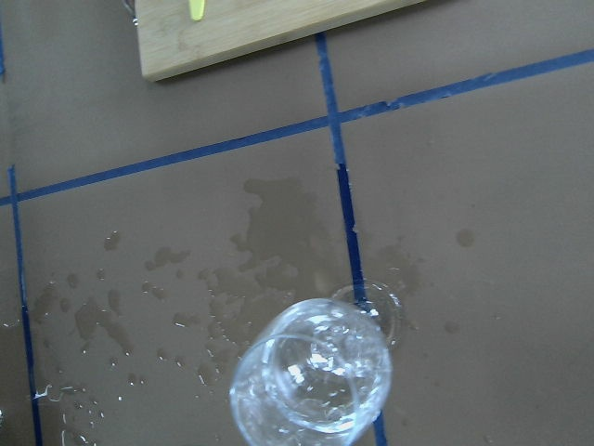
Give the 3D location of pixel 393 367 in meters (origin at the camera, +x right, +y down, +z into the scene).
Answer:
(0.083, 0.127, 0.374)

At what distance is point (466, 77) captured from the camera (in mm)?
363

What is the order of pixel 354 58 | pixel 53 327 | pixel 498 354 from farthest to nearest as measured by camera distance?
pixel 53 327 > pixel 354 58 > pixel 498 354

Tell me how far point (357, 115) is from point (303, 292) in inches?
6.68

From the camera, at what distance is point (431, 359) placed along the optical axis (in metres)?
0.364

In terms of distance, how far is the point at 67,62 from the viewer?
1.631ft

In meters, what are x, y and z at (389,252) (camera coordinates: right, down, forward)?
(0.080, 0.027, 0.378)

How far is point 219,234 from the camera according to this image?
1.410 feet

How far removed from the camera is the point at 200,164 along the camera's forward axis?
439 millimetres

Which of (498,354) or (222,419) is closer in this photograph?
(498,354)

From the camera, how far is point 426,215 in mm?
369

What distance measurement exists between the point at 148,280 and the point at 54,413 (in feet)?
0.657

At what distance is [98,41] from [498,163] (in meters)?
0.440

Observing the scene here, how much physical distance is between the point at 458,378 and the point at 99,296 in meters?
0.374

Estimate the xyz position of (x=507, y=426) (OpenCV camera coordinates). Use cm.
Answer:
(16.8, 16.5, 34.5)

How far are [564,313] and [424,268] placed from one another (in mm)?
110

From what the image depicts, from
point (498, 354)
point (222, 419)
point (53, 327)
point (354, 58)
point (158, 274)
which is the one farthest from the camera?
point (53, 327)

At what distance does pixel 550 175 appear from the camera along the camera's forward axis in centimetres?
34.1

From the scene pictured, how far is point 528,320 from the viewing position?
1.124 ft

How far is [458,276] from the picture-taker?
0.360m

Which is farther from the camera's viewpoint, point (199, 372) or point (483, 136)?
point (199, 372)

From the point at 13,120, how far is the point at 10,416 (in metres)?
0.357

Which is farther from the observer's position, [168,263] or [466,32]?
[168,263]
